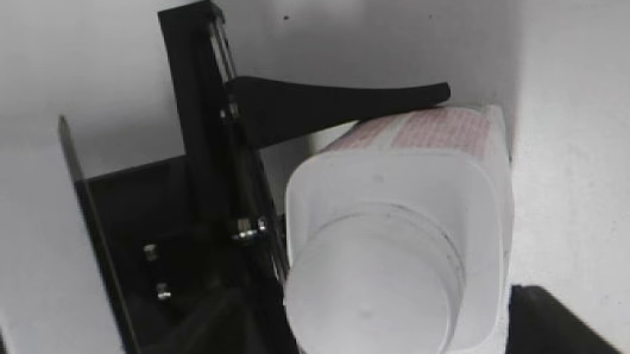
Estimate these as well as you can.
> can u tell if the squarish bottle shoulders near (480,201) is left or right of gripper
right
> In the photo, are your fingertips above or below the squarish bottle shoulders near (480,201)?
below
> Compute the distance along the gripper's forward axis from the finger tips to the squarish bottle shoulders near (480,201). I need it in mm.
30
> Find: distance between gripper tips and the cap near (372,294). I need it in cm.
0.8
